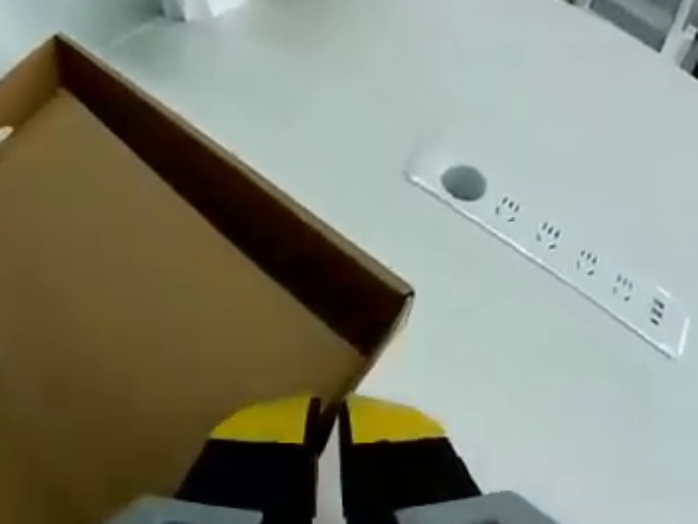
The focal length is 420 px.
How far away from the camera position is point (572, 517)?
0.21 m

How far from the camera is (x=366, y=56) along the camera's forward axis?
44.6 centimetres

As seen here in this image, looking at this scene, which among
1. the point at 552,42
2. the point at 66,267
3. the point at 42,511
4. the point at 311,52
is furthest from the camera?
the point at 552,42

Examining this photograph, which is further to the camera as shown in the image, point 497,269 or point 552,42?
point 552,42

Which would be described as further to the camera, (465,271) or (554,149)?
(554,149)

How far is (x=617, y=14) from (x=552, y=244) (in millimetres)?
1658

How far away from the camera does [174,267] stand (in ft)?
0.58

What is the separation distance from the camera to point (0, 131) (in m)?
0.22

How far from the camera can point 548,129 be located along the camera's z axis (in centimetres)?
39.7

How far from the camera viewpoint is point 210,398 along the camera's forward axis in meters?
0.15

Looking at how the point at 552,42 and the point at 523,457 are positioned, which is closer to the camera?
the point at 523,457

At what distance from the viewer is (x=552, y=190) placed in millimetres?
351

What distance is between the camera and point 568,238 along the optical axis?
32.5 centimetres

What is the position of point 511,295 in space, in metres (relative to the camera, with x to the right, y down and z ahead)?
(0.122, 0.027, 0.297)

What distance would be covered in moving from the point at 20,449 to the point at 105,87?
201 mm

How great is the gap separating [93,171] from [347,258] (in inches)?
6.41

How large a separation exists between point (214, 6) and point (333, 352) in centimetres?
53.5

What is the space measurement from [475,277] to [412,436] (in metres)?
0.23

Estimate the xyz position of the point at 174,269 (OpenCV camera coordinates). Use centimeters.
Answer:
(-7.8, 0.5, 17.8)

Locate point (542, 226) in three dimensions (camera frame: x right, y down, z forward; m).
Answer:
(0.167, -0.027, 0.330)

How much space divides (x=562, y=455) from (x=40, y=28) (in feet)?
3.05

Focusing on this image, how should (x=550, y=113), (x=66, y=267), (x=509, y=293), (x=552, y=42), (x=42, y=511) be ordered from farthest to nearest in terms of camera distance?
(x=552, y=42), (x=550, y=113), (x=509, y=293), (x=66, y=267), (x=42, y=511)

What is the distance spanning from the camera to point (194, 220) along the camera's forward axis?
18.8cm
